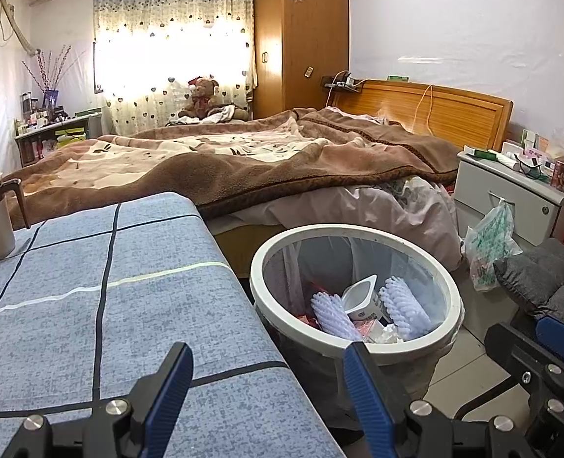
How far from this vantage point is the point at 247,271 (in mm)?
780

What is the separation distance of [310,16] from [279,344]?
7.814ft

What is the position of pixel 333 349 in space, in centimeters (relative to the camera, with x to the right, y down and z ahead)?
(4.3, 9.5, 22.6)

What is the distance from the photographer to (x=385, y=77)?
1788 millimetres

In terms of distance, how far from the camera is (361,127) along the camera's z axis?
153.3cm

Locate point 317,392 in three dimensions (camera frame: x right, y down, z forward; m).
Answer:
(0.035, 0.150, 0.251)

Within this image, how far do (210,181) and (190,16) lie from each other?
2489 mm

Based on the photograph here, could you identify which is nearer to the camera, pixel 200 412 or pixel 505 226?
pixel 200 412

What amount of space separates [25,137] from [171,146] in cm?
171.5

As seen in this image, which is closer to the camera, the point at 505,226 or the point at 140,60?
the point at 505,226

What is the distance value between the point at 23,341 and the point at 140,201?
357 mm

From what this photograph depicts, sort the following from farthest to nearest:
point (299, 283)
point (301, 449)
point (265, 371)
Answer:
point (299, 283), point (265, 371), point (301, 449)

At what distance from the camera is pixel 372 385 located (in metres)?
0.082

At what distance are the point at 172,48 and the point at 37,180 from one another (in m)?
2.104

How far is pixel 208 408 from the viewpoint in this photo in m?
0.173

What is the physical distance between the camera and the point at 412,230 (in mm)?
853

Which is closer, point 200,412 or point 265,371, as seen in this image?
point 200,412

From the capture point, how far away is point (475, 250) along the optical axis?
0.800 meters

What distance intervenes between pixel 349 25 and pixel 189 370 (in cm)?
261.4

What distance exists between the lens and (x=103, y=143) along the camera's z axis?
1507mm

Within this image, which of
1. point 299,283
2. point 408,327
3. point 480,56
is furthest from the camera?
point 480,56

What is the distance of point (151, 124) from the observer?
8.171 ft

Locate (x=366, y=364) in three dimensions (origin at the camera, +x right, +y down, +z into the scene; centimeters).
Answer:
(3.0, 4.6, 9.4)
